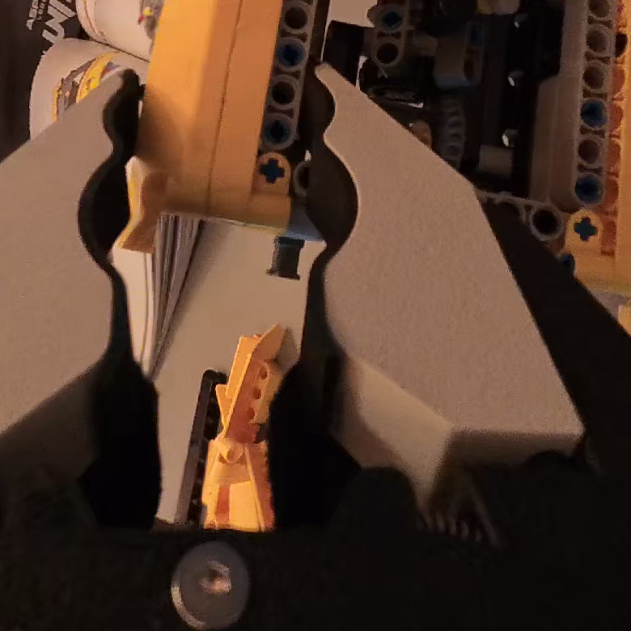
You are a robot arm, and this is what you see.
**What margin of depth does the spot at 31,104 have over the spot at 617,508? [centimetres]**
32.9 cm

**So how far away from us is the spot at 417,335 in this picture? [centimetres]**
8.0 cm

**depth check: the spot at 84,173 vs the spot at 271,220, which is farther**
the spot at 271,220

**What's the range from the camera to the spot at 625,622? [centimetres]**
6.3 cm

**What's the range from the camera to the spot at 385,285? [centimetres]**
8.5 cm

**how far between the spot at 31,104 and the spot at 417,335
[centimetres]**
40.5 cm

